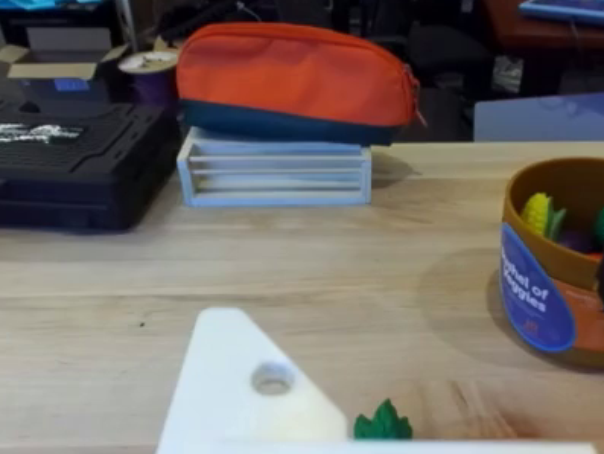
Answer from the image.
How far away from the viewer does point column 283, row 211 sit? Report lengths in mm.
It's 547 mm away.

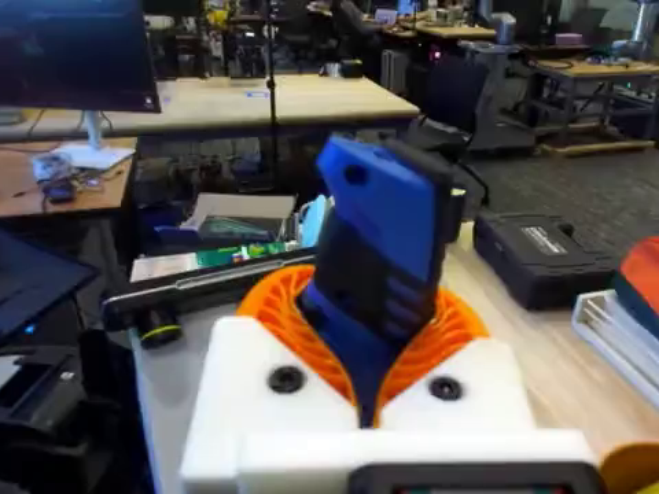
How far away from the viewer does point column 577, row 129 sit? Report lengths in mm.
It's 4298 mm away.

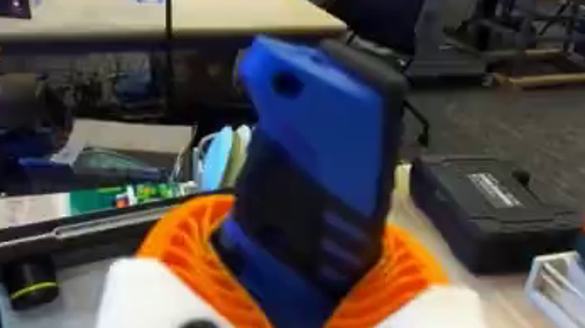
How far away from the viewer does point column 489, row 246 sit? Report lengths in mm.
It's 770 mm away.

